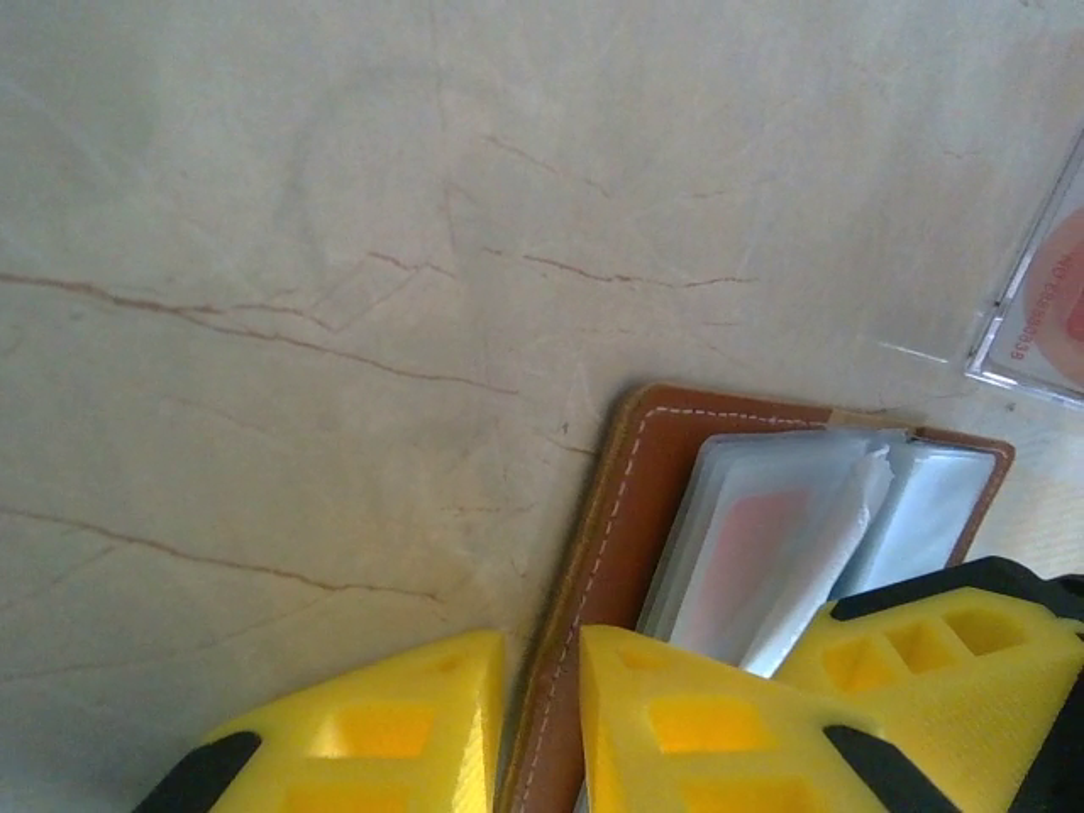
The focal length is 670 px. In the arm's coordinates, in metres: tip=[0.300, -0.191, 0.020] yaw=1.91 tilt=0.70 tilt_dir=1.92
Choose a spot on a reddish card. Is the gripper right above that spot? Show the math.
Reddish card: pixel (771, 542)
Spot straight below the gripper: (531, 654)
Offset right in the picture ≈ 0.042 m
Offset up in the picture ≈ 0.005 m
Picture right, in the arm's axes = (cos(yaw), sin(yaw)) = (cos(1.91), sin(1.91)) = (-0.333, 0.943)
Picture up, in the arm's axes = (-sin(yaw), cos(yaw)) = (-0.943, -0.333)
Move = offset right * picture right + offset up * picture up = 0.042 * (-0.333, 0.943) + 0.005 * (-0.943, -0.333) = (-0.019, 0.038) m
Goal = tip + move = (0.300, -0.191) + (-0.019, 0.038) = (0.281, -0.153) m
Length of the move = sqrt((-0.019)^2 + 0.038^2) = 0.042 m
Lined up (within 0.02 m)? 0.042 >= 0.02, so no
